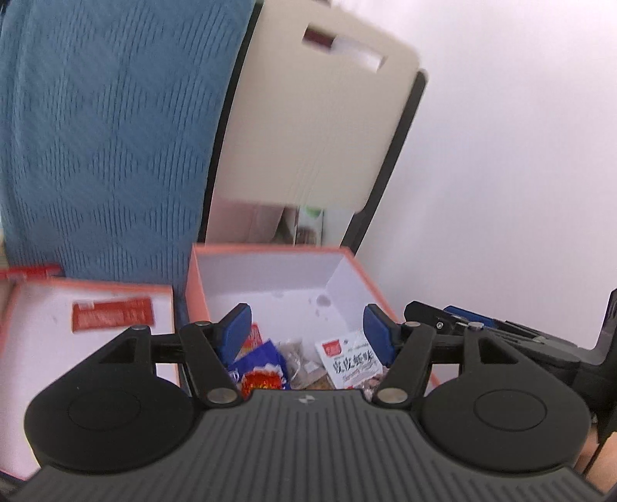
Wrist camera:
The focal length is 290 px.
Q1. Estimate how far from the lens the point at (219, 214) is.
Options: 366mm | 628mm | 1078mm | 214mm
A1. 1078mm

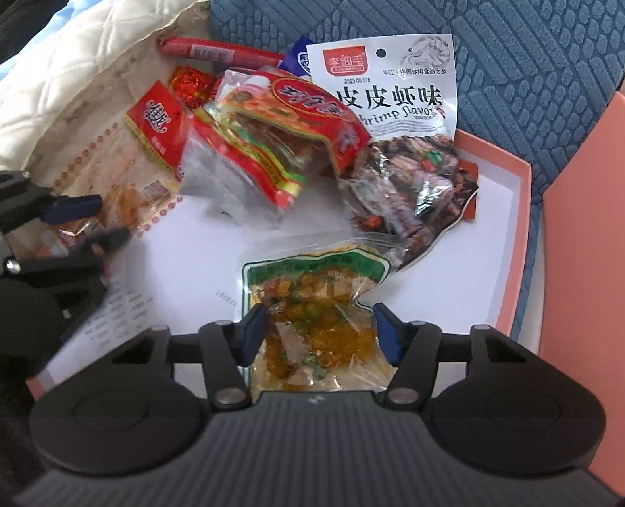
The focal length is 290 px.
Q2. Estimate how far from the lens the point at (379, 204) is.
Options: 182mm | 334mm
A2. 182mm

